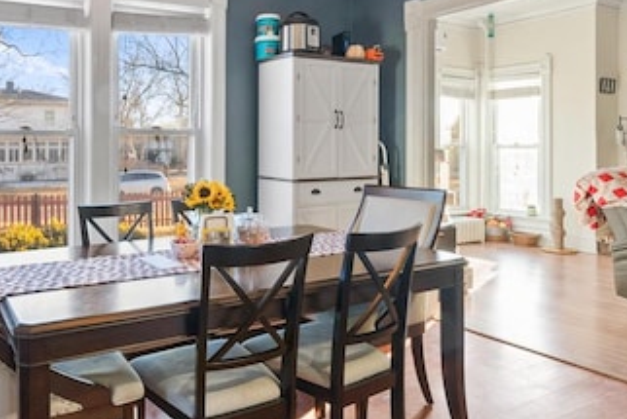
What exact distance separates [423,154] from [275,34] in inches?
54.8

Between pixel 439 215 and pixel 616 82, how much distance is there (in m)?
5.43

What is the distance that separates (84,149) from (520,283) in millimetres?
4066

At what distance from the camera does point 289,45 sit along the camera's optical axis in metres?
3.93

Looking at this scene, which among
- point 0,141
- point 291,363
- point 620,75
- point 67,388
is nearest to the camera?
point 67,388

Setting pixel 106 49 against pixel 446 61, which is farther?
pixel 446 61

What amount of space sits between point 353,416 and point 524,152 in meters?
5.79

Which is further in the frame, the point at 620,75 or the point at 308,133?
the point at 620,75

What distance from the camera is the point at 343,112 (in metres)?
4.14

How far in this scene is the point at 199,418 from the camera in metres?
1.87

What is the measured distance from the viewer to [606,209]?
5016mm

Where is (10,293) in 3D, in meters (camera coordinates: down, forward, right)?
(0.29, 1.82, -1.02)

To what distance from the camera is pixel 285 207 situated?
399cm

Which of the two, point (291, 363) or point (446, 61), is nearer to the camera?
point (291, 363)

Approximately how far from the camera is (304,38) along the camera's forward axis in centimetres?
395

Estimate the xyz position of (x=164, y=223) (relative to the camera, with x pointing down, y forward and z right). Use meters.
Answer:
(0.09, 3.85, -1.03)

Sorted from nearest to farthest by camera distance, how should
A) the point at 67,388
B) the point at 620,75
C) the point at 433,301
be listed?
the point at 67,388 < the point at 433,301 < the point at 620,75

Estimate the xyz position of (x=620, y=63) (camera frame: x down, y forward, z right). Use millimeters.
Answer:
(-1727, 7356, 3446)

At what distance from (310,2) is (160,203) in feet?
6.41

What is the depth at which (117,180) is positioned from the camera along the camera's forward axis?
3.52m

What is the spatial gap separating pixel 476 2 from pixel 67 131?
2756mm

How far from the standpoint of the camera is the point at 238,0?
13.1 feet

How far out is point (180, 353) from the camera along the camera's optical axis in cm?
221
